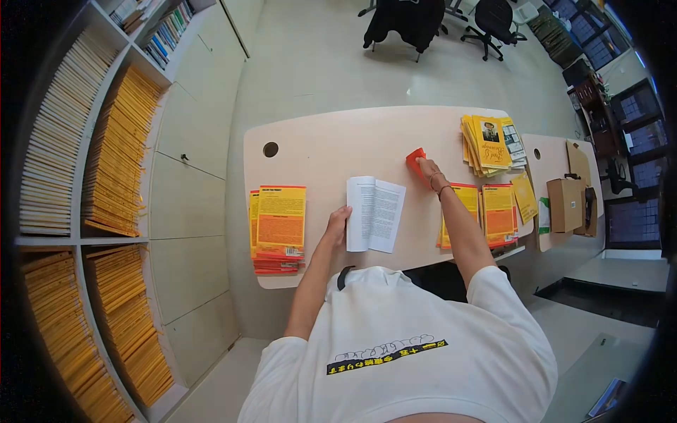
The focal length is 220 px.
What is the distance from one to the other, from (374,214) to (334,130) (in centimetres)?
32.2

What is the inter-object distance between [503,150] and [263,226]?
3.057ft

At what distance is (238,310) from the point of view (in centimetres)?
141.5

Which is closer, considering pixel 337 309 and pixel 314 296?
pixel 337 309

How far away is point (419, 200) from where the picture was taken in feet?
2.342

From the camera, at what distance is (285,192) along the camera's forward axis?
67.8cm

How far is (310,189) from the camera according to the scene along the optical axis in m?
0.747

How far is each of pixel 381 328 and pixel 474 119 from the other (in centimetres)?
78.6

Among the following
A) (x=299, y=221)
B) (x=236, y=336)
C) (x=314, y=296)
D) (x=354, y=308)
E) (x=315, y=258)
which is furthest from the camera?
(x=236, y=336)

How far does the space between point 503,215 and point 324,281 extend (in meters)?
0.720

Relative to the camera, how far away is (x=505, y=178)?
725 millimetres

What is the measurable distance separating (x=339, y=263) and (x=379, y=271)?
0.164m

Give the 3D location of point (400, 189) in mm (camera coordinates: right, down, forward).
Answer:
(190, -72, 723)

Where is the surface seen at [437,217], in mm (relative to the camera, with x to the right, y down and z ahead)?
(322, 27, 707)

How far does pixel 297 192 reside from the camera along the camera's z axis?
0.675 metres

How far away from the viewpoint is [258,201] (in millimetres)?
678

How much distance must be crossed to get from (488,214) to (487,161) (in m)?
0.200

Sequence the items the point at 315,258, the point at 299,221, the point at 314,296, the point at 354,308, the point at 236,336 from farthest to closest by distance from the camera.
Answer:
the point at 236,336 → the point at 299,221 → the point at 315,258 → the point at 314,296 → the point at 354,308

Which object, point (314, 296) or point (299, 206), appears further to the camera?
point (299, 206)

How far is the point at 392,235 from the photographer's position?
0.719 meters

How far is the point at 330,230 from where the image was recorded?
2.000 feet

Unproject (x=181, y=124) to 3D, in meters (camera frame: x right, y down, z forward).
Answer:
(-1.240, -0.651, 1.192)

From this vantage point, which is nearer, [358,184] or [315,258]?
[315,258]
